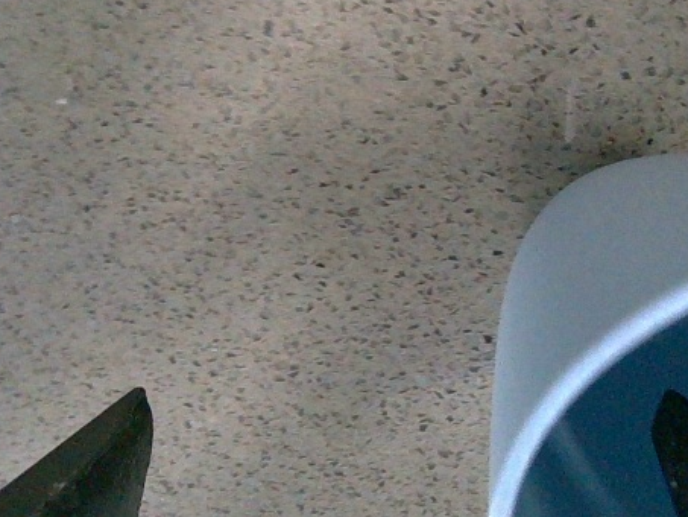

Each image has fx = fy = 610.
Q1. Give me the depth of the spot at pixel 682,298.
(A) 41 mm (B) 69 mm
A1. B

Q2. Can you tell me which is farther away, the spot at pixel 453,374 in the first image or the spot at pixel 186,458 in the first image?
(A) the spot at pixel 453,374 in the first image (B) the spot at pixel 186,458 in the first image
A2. B

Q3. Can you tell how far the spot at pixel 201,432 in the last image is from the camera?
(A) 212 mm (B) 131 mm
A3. A

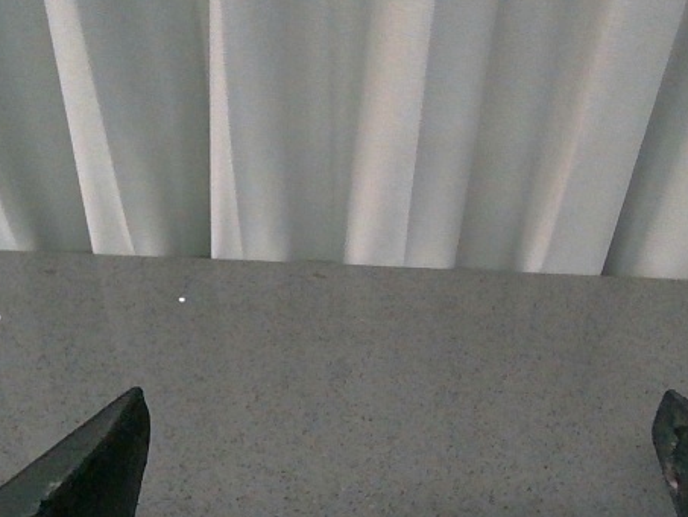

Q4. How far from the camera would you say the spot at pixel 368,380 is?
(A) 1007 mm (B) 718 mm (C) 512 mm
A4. C

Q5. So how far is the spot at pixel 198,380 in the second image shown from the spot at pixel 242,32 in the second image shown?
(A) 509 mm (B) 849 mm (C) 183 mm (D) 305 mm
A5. D

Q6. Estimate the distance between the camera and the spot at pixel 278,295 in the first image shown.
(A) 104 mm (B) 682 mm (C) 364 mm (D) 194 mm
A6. D

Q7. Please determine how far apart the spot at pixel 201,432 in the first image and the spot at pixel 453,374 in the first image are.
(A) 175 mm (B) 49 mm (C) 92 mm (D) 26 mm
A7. C

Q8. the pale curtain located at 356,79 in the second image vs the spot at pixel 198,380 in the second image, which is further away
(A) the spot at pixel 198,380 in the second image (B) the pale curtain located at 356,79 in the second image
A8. B

